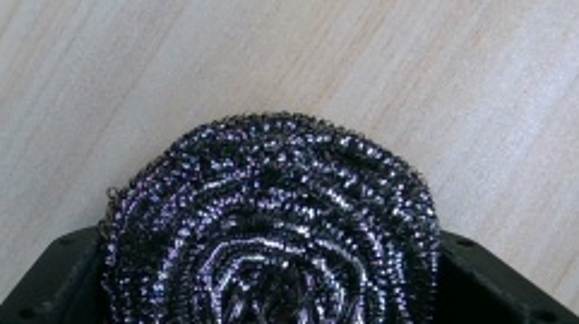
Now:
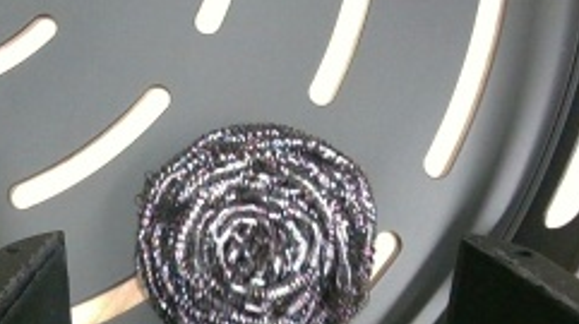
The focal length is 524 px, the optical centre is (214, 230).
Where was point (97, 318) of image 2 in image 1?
out of view
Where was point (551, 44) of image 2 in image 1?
out of view
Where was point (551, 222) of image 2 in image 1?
out of view
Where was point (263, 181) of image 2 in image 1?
moved
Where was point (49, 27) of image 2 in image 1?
out of view
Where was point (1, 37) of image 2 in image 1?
out of view
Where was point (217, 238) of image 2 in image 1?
moved
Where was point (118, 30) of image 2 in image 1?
out of view
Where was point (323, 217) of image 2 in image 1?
moved
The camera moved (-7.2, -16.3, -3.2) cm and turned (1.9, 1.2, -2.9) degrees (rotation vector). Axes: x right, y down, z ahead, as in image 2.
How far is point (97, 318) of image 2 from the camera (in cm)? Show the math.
In image 1: out of view, so can't triangulate
Depth by eye ≈ 15.6 cm
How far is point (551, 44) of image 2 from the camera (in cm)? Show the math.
In image 1: out of view, so can't triangulate
Depth by eye ≈ 15.8 cm
